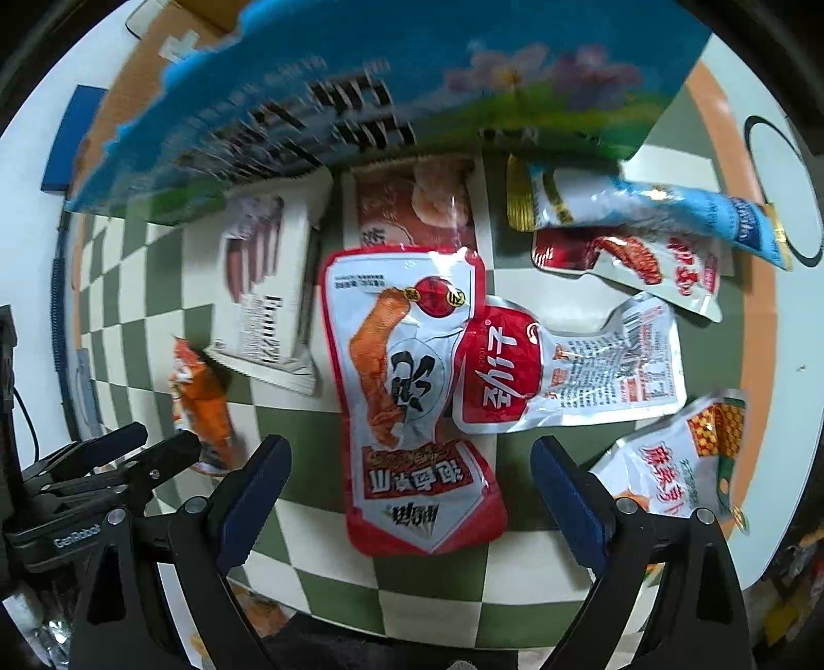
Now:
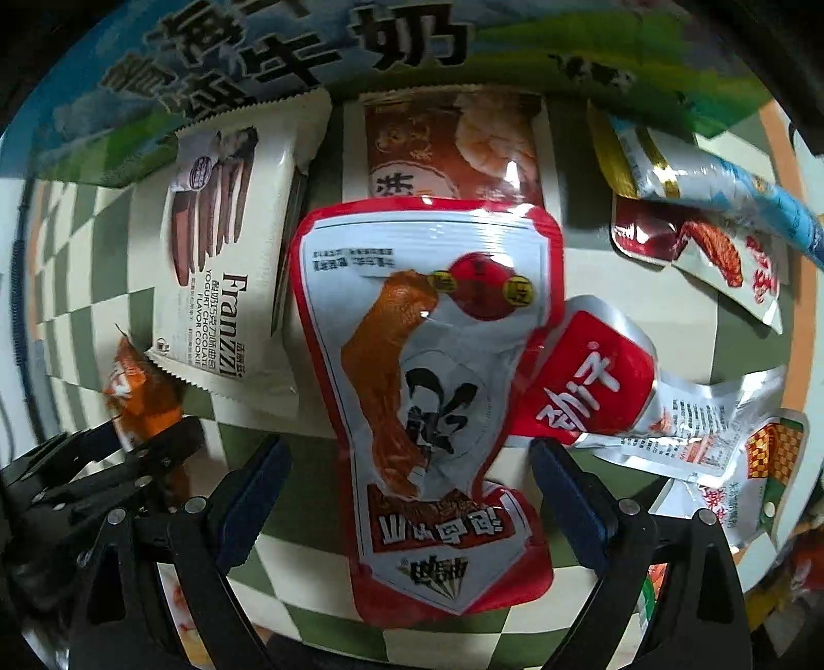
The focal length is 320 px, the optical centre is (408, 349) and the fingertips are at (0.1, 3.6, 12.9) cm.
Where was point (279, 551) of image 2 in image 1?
[294, 514]
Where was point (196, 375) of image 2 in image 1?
[243, 365]
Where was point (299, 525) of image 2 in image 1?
[309, 482]
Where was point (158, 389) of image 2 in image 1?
[210, 379]
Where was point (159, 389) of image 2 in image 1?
[211, 379]
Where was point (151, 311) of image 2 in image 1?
[209, 320]
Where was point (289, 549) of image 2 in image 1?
[303, 512]
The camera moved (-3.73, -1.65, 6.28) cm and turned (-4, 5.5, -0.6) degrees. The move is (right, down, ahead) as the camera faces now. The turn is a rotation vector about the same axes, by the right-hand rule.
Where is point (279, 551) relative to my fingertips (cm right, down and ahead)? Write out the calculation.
Match in image 1: (294, 514)
Lens distortion: too large to triangulate
Depth ≈ 11.9 cm
Right of the camera ≈ -6.1 cm
Down from the camera ≈ 9.5 cm
Offset = (right, down, depth) - fingertips = (-6.1, 9.5, 11.9) - (0.1, 3.6, 12.9) = (-6.2, 5.9, -1.0) cm
Between the fingers? no
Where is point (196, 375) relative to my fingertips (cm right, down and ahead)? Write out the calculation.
Match in image 1: (243, 365)
Lens distortion: too large to triangulate
Depth ≈ 10.9 cm
Right of the camera ≈ -8.7 cm
Down from the camera ≈ 1.1 cm
Offset = (right, down, depth) - fingertips = (-8.7, 1.1, 10.9) - (0.1, 3.6, 12.9) = (-8.8, -2.5, -2.0) cm
Between the fingers? no
